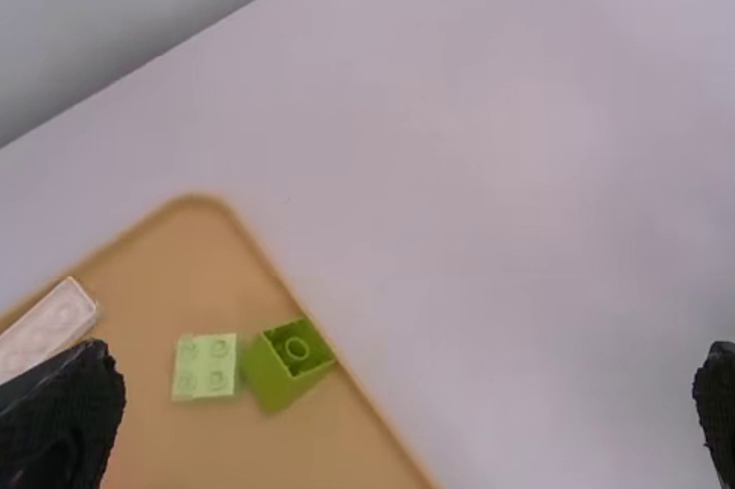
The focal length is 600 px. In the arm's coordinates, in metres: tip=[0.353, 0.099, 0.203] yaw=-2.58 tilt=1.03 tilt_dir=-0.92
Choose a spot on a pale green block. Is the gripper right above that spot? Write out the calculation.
Pale green block: pixel (207, 368)
Spot straight below the gripper: (471, 481)
Error right in the picture ≈ -0.134 m
Error up in the picture ≈ 0.052 m
Picture right, in the arm's axes = (cos(yaw), sin(yaw)) = (cos(-2.58), sin(-2.58)) = (-0.846, -0.533)
Picture up, in the arm's axes = (-sin(yaw), cos(yaw)) = (0.533, -0.846)
Move = error right · picture right + error up · picture up = -0.134 · (-0.846, -0.533) + 0.052 · (0.533, -0.846) = (0.141, 0.027) m
Target = tip + move = (0.353, 0.099) + (0.141, 0.027) = (0.494, 0.126) m
Distance to move = √(0.141² + 0.027²) = 0.144 m
Lined up (within 0.02 m)? 0.144 ≥ 0.02, so no
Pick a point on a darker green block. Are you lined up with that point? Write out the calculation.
Darker green block: pixel (289, 362)
Spot straight below the gripper: (471, 481)
Error right in the picture ≈ -0.088 m
Error up in the picture ≈ 0.053 m
Picture right, in the arm's axes = (cos(yaw), sin(yaw)) = (cos(-2.58), sin(-2.58)) = (-0.846, -0.533)
Picture up, in the arm's axes = (-sin(yaw), cos(yaw)) = (0.533, -0.846)
Move = error right · picture right + error up · picture up = -0.088 · (-0.846, -0.533) + 0.053 · (0.533, -0.846) = (0.103, 0.002) m
Target = tip + move = (0.353, 0.099) + (0.103, 0.002) = (0.456, 0.101) m
Distance to move = √(0.103² + 0.002²) = 0.103 m
Lined up (within 0.02 m)? 0.103 ≥ 0.02, so no
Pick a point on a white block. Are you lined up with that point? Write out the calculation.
White block: pixel (40, 328)
Spot straight below the gripper: (471, 481)
Error right in the picture ≈ -0.239 m
Error up in the picture ≈ 0.077 m
Picture right, in the arm's axes = (cos(yaw), sin(yaw)) = (cos(-2.58), sin(-2.58)) = (-0.846, -0.533)
Picture up, in the arm's axes = (-sin(yaw), cos(yaw)) = (0.533, -0.846)
Move = error right · picture right + error up · picture up = -0.239 · (-0.846, -0.533) + 0.077 · (0.533, -0.846) = (0.243, 0.062) m
Target = tip + move = (0.353, 0.099) + (0.243, 0.062) = (0.596, 0.161) m
Distance to move = √(0.243² + 0.062²) = 0.251 m
Lined up (within 0.02 m)? 0.251 ≥ 0.02, so no
